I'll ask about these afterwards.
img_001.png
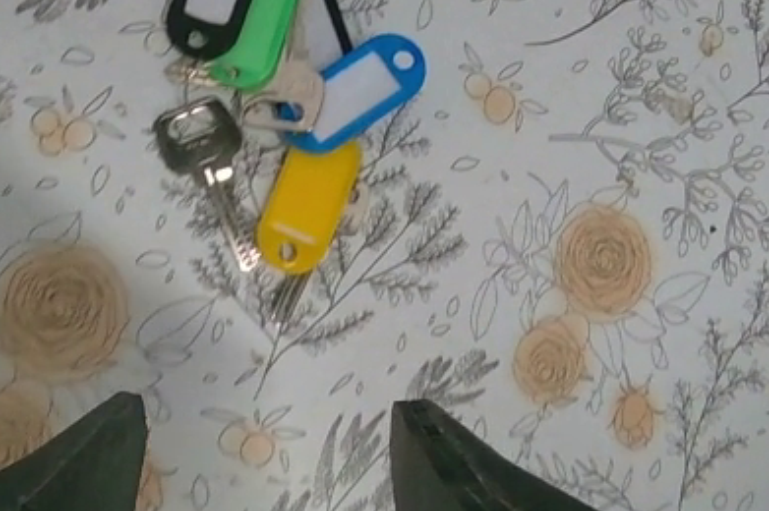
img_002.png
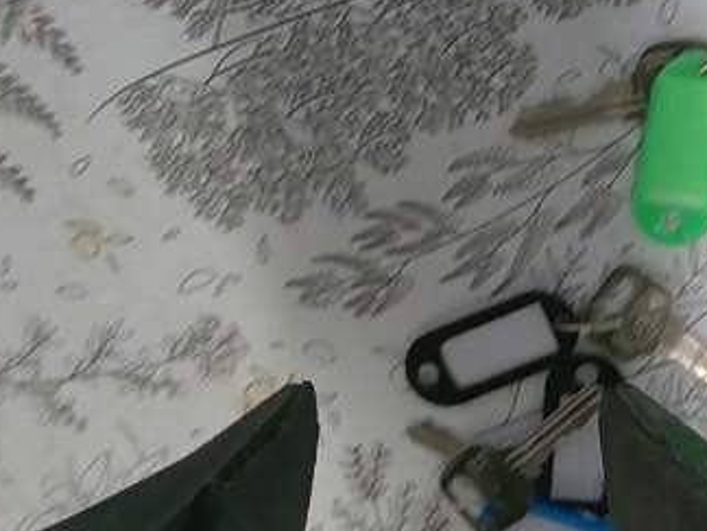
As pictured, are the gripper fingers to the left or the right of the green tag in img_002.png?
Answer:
left
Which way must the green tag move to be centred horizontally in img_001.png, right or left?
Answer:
right
